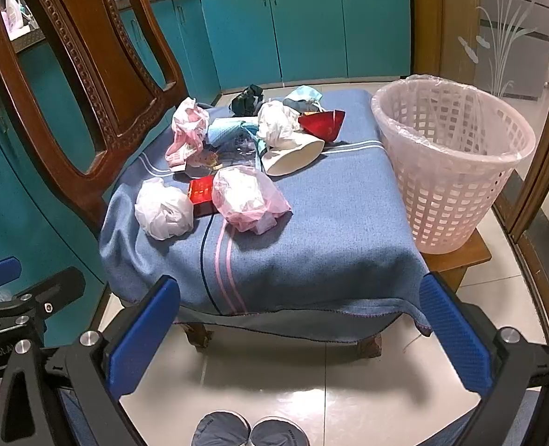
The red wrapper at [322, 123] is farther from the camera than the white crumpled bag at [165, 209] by 5.9 cm.
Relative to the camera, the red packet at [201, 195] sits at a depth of 37.4 cm.
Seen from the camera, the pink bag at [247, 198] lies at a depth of 29.6 cm.
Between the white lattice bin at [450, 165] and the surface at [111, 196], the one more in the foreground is the white lattice bin at [450, 165].
